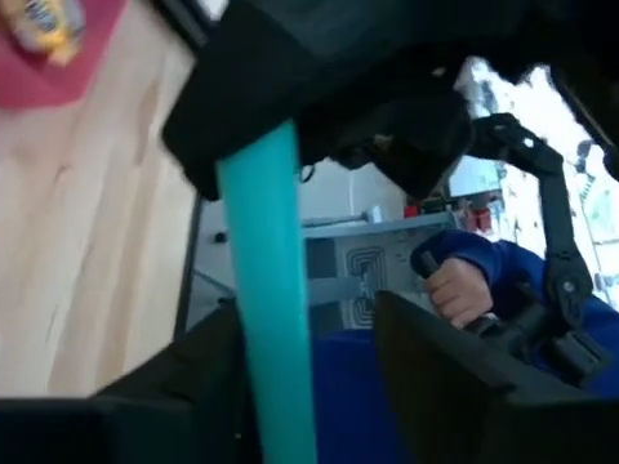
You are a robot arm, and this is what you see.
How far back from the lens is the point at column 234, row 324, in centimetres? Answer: The depth is 8.5 centimetres.
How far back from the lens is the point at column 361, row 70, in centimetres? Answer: The depth is 8.7 centimetres.
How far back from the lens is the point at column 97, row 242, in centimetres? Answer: The depth is 38.3 centimetres.
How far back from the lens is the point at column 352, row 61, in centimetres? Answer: The depth is 8.4 centimetres.
